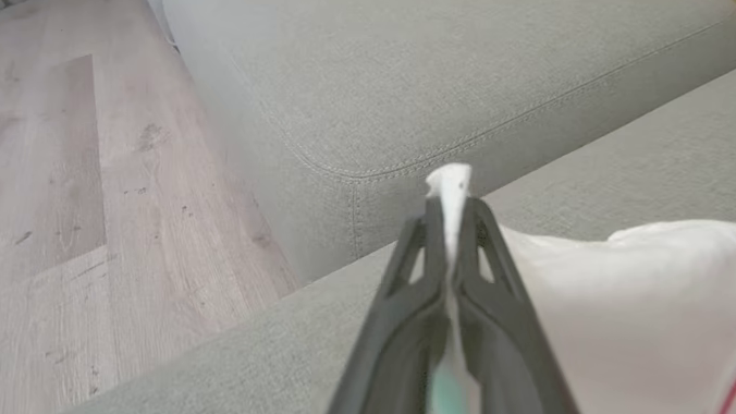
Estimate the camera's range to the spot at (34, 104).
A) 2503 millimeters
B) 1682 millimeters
B
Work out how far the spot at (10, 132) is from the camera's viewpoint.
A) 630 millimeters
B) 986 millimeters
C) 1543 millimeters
C
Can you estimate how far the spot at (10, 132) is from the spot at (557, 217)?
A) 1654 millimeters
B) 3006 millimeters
A
